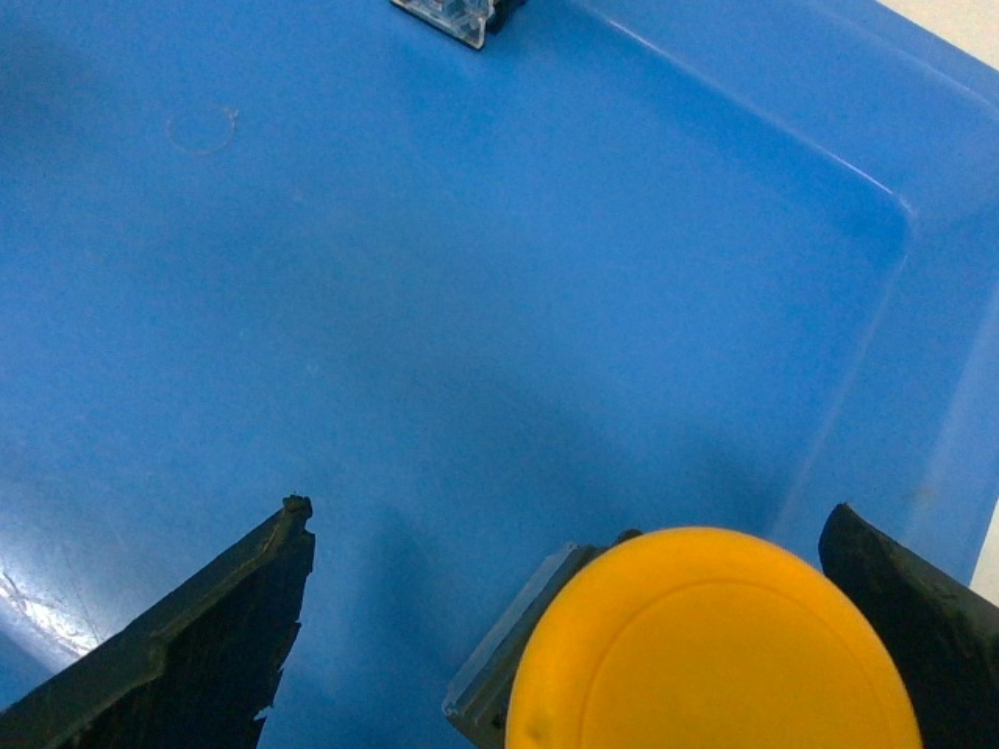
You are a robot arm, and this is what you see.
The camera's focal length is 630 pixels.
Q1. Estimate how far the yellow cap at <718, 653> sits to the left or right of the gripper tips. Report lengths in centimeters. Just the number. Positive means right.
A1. +1.2

